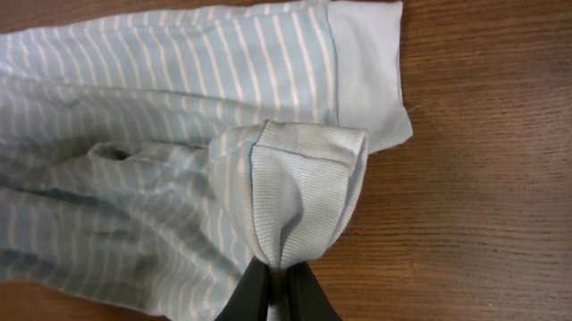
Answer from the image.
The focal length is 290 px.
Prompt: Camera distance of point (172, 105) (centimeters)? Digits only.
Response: 16.8

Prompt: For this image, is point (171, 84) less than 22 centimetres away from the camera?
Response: yes

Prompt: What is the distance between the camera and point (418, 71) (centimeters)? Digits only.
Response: 14.3

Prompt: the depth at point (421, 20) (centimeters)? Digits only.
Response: 13.9

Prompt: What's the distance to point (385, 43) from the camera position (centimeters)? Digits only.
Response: 14.0

